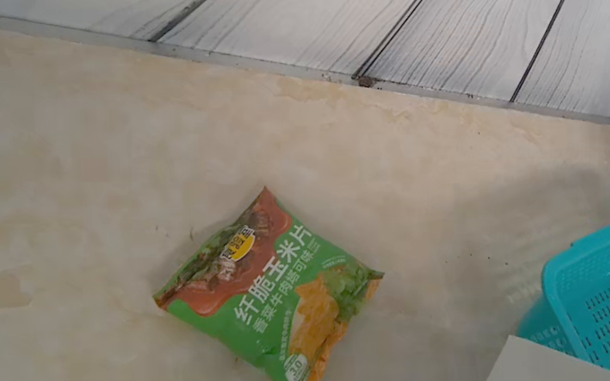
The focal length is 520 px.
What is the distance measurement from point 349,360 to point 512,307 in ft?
0.631

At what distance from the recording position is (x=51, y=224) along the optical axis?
455 millimetres

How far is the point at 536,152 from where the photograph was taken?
2.127ft

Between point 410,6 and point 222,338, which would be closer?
point 222,338

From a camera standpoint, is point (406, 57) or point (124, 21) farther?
point (406, 57)

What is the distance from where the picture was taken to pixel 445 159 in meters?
0.597

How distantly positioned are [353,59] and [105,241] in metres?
0.297

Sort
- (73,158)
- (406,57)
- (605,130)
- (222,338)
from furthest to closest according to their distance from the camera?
(605,130) > (406,57) > (73,158) > (222,338)

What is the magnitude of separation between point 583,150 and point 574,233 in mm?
138

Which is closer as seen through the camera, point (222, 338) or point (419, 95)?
point (222, 338)

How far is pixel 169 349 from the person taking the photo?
1.437 feet

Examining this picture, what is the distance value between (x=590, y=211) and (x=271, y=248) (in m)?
0.436

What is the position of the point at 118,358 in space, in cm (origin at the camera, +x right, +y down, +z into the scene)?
(-13.0, 11.3, 42.7)

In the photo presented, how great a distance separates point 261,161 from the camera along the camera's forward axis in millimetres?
530

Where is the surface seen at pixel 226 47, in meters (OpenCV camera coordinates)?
(-0.076, -0.139, 0.547)

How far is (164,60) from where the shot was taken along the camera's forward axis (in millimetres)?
548

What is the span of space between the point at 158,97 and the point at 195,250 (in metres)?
0.150

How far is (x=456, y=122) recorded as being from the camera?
626 mm

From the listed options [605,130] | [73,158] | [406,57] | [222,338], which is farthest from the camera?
[605,130]

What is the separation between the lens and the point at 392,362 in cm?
47.9

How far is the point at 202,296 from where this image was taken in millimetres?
431

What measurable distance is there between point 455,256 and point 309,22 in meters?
0.276

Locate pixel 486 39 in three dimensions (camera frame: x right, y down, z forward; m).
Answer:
(0.215, -0.164, 0.566)
